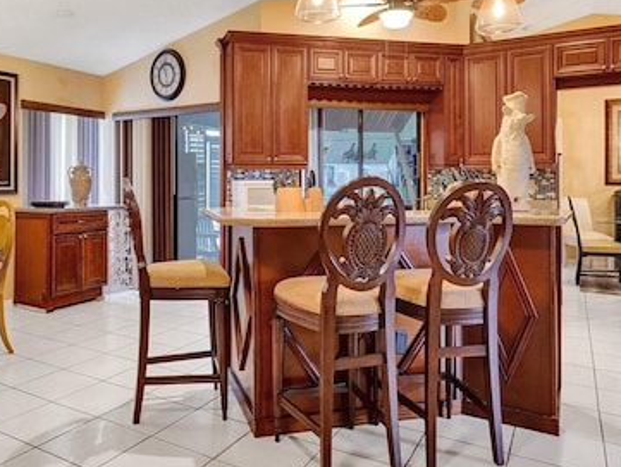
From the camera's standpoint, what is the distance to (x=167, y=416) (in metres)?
2.61

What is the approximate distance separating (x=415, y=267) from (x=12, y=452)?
1.99 meters

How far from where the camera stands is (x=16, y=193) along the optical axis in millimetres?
4739

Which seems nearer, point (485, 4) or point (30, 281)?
point (485, 4)

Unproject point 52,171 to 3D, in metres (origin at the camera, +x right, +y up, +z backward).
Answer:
(-2.98, 0.71, -5.69)

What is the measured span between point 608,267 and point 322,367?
699 centimetres

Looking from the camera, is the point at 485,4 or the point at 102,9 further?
the point at 102,9

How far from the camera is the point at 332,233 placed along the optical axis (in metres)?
2.34

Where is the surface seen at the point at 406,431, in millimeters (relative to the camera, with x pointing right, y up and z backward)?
(423, -893, -2576)

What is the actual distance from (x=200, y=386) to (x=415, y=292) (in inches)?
56.9

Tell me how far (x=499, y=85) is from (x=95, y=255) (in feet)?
13.6

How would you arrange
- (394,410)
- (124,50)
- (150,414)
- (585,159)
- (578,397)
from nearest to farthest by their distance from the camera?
1. (394,410)
2. (150,414)
3. (578,397)
4. (124,50)
5. (585,159)

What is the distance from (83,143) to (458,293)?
5039 millimetres

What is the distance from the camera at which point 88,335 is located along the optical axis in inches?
154

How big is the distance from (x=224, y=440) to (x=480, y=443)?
44.1 inches

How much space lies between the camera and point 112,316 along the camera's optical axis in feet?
14.9

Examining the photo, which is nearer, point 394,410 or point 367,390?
point 394,410

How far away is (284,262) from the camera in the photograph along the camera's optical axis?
2452mm

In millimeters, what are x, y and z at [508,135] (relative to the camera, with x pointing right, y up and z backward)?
(1071, 552, -2990)

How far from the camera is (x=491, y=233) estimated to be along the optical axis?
7.15ft

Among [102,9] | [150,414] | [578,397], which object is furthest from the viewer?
[102,9]

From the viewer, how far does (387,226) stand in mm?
2369

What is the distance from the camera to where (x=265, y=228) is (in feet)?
7.85
